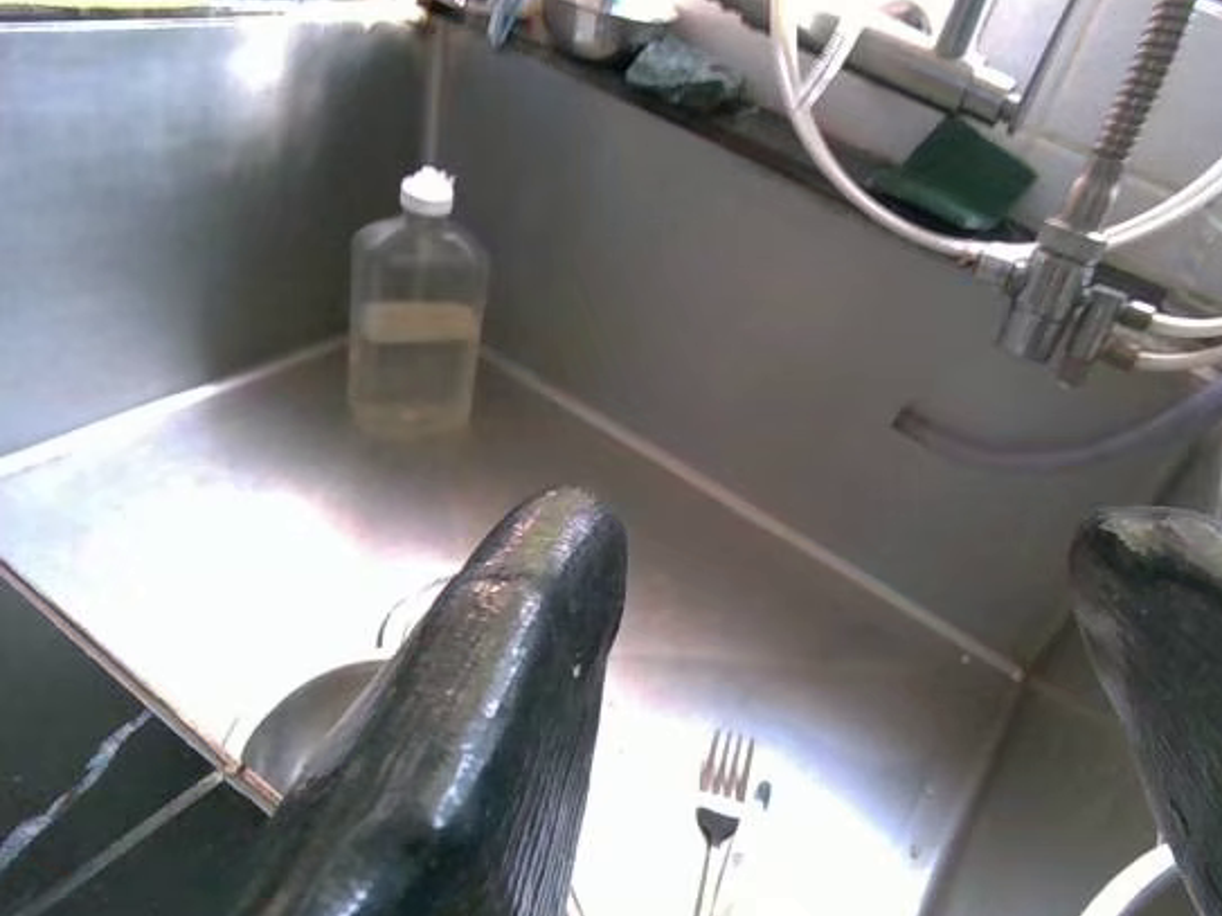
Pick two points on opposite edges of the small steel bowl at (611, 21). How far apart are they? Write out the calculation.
True span ≈ 7.8 cm
Edge pixels: (545, 21), (671, 21)
Span in pixels = 671 - 545 = 126 px
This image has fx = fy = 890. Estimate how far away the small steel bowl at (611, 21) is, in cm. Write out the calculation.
Depth = focal length × true span / span in pixels = 890 × 7.8 / 126 = 55.1 cm
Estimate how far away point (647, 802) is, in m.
0.436
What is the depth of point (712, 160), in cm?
52.7
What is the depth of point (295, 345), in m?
0.609
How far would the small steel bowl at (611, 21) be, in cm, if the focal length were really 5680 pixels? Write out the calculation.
Depth = focal length × true span / span in pixels = 5680 × 7.8 / 126 = 351.6 cm
